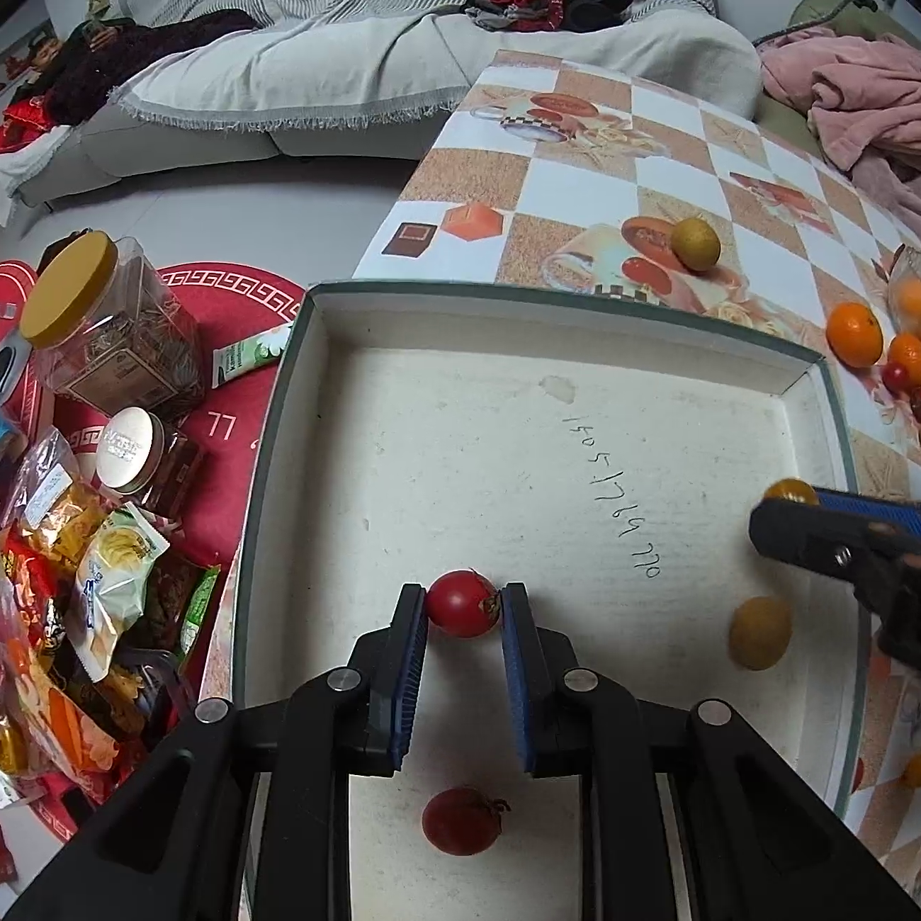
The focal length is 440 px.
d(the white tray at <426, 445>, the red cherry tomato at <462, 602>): 6 cm.
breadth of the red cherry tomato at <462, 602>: 2 cm.
